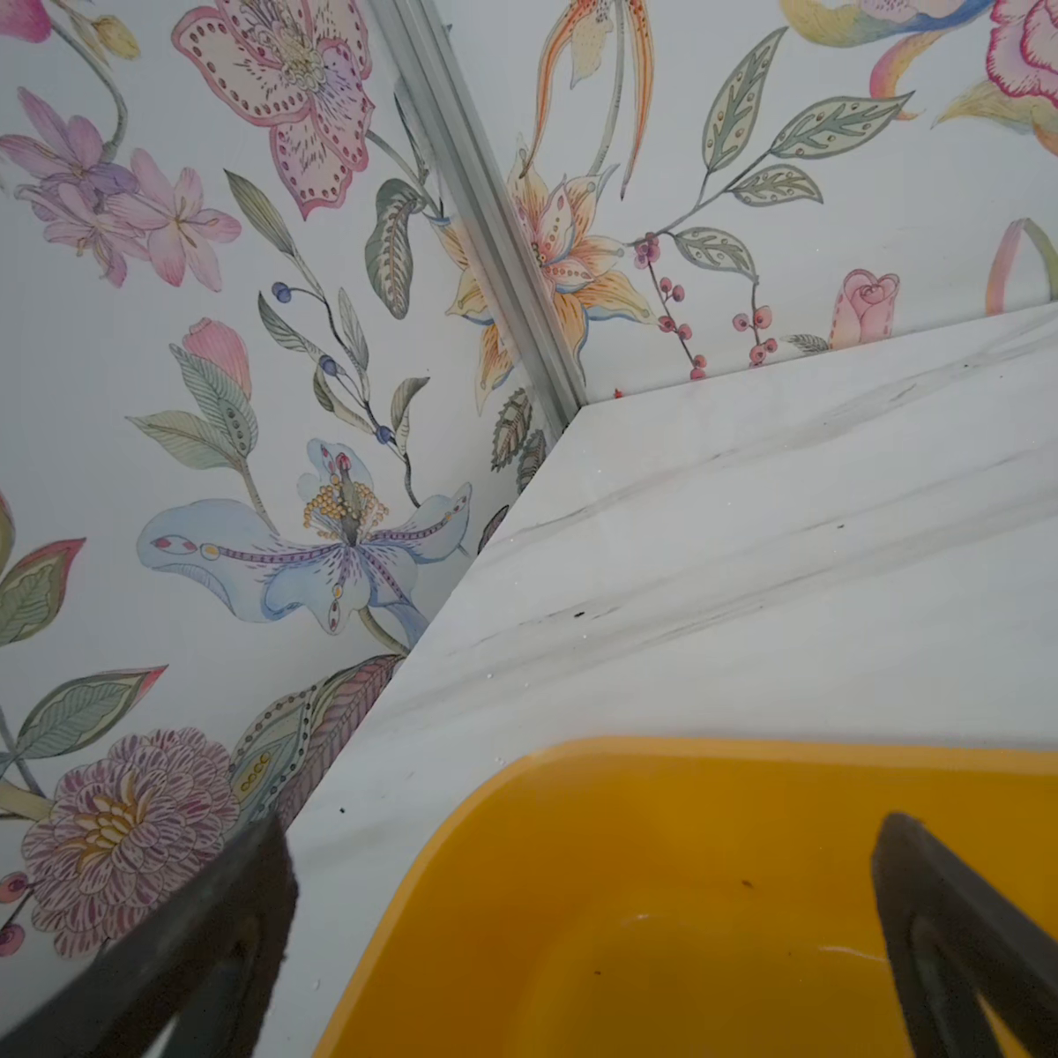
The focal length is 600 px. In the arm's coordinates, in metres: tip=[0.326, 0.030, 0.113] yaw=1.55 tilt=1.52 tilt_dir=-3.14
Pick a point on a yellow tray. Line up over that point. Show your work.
Yellow tray: at (753, 756)
Going straight down, the gripper lands: below the image
Offset right in the image ≈ 0.030 m
Offset up in the image ≈ 0.042 m
Image right, in the arm's axes = (cos(yaw), sin(yaw)) = (cos(1.55), sin(1.55)) = (0.021, 1.000)
Image up, in the arm's axes = (-sin(yaw), cos(yaw)) = (-1.000, 0.021)
Move = offset right × image right + offset up × image up = 0.030 × (0.021, 1.000) + 0.042 × (-1.000, 0.021) = (-0.041, 0.031) m
Target = tip + move = (0.326, 0.030) + (-0.041, 0.031) = (0.285, 0.061) m
Distance to move = √((-0.041)² + 0.031²) = 0.051 m
Already lined up (within 0.02 m)? 0.051 ≥ 0.02, so no
